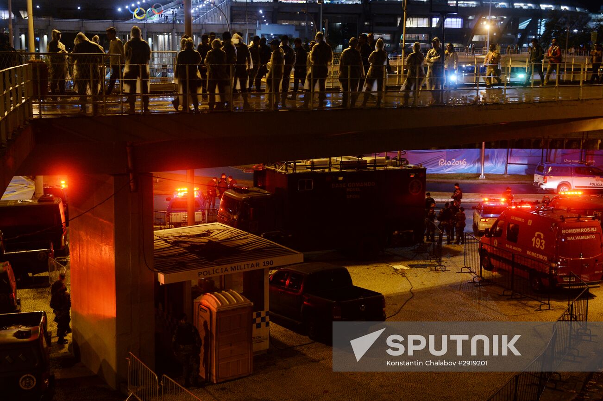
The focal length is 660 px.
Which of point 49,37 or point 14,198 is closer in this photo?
point 14,198

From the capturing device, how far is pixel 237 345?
12450 millimetres

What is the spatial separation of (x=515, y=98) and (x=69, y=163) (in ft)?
40.1

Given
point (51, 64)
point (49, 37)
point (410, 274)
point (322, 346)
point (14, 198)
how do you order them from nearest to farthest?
1. point (51, 64)
2. point (322, 346)
3. point (410, 274)
4. point (14, 198)
5. point (49, 37)

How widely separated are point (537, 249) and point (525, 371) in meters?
7.06

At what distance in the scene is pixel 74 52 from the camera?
11904mm

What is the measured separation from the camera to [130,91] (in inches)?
482

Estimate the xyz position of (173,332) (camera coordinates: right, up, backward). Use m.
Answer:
(-2.46, -2.54, -12.68)

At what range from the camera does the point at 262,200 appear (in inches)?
814

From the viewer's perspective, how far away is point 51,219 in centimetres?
2132

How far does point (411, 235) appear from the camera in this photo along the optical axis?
22.3 m

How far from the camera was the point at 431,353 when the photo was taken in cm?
1379

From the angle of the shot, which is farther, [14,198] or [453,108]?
[14,198]

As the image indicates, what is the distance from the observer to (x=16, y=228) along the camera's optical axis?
21141 millimetres

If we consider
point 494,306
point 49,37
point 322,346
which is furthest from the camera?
point 49,37

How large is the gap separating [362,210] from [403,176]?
1859mm

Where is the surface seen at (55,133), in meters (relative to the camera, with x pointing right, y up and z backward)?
(-3.99, 1.09, -10.73)

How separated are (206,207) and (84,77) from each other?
17752 millimetres

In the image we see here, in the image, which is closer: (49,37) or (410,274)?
(410,274)

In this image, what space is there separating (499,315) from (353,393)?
6.04 meters

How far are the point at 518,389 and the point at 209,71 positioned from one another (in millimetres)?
8241

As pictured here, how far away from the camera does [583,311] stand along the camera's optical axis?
651 inches

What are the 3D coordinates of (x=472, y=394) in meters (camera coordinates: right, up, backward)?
(3.10, -3.52, -11.85)
